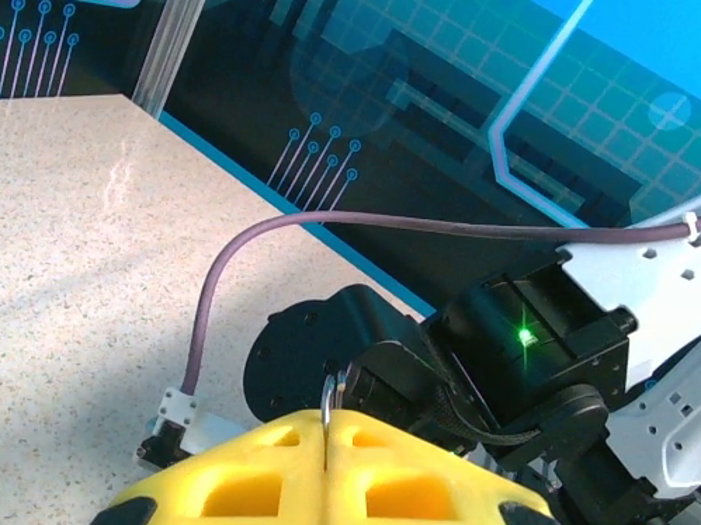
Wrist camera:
Find the distance between the point at x=179, y=369 and the camera. 46.9 cm.
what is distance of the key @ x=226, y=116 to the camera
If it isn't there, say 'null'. null
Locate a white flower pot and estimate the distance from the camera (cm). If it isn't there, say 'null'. null
Give a pixel on the speckled table, and its distance along the optical axis in cm. If it isn't there, say 'null'. x=10, y=257, 46.6 cm
